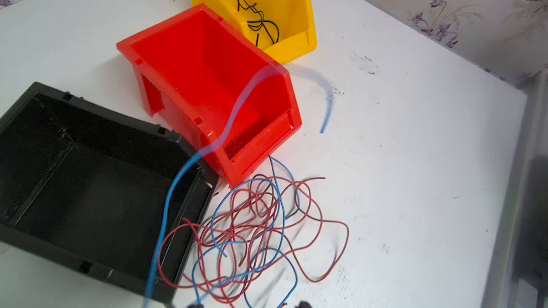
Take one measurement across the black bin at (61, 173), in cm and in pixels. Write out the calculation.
Actual size ≈ 12.1 cm
Edge pixels: (30, 252), (85, 101)
Size in the image = √((85 − 30)² + (252 − 101)²) = 161 px
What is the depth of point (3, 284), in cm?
23.0
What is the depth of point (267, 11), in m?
0.426
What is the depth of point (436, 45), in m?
0.495
